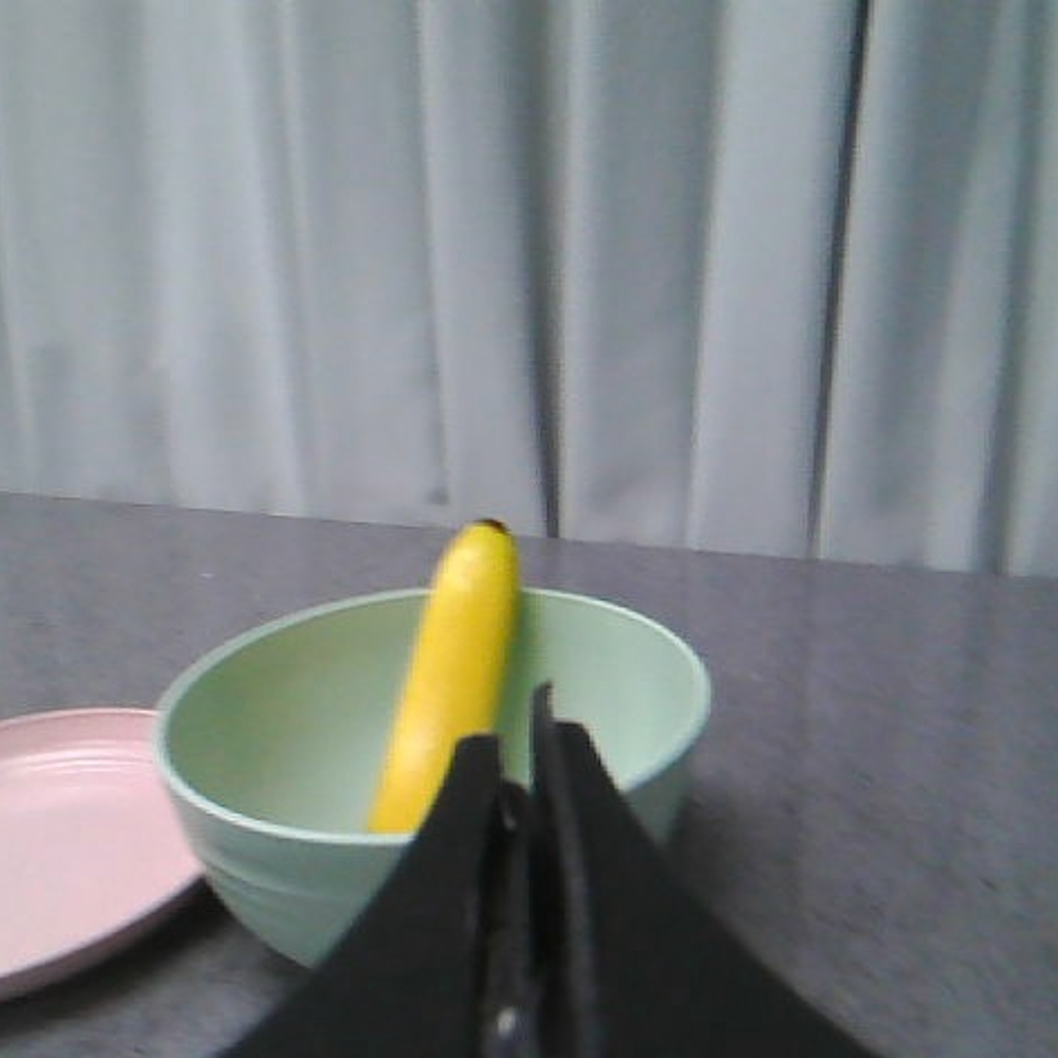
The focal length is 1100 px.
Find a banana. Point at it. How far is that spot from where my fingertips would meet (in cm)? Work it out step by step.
Where the fingertips would meet: at (532, 814), depth: about 11.7 cm
Banana: at (447, 671), depth: about 44.3 cm
Forward = object depth - fingertip depth = 44.3 - 11.7 = 32.6 cm
Right of the fingertips: about -2.6 cm
Down from the fingertips: about 3.2 cm
Total distance = sqrt(forward^2 + right^2 + down^2) = sqrt(32.6^2 + (-2.6)^2 + 3.2^2) = 32.9 cm
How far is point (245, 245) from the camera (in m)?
0.881
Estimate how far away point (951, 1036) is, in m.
0.364
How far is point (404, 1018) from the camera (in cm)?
6.6
